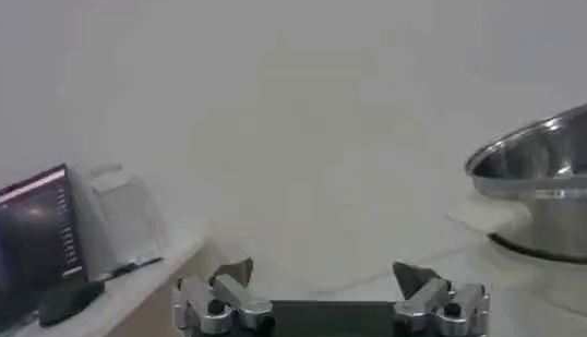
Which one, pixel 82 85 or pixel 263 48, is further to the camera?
pixel 82 85

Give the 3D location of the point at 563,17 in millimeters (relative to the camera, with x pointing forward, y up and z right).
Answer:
(575, 246, 441)

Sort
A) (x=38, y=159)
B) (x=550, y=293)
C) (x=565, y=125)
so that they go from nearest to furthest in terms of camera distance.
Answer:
(x=550, y=293) → (x=565, y=125) → (x=38, y=159)

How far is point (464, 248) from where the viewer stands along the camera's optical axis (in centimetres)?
67.9

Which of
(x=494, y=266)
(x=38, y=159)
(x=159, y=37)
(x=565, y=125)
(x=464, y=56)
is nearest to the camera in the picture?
(x=494, y=266)

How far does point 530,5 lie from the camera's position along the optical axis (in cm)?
58.6

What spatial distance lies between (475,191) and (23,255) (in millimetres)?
908

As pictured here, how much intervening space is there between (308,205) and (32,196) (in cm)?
61.1

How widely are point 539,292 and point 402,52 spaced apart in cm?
45.1

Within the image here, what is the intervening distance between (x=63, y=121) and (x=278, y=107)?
464 millimetres

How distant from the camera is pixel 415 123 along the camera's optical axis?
25.83 inches

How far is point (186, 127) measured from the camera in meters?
0.730

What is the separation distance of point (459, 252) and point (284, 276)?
1.159 ft

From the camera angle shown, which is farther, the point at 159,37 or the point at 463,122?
the point at 159,37

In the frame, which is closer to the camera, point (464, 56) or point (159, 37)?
point (464, 56)

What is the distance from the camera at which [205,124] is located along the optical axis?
2.369 feet

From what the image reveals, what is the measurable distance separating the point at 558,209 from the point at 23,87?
95.0cm

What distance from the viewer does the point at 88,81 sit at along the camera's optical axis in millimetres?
751

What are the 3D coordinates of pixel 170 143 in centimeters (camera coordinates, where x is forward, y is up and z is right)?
(74.1, 5.1, -24.9)

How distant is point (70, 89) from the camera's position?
761mm

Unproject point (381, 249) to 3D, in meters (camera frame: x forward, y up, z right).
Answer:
(0.707, -0.161, 0.175)

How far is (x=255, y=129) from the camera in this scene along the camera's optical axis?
70.7 centimetres

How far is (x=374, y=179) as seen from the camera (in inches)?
26.98
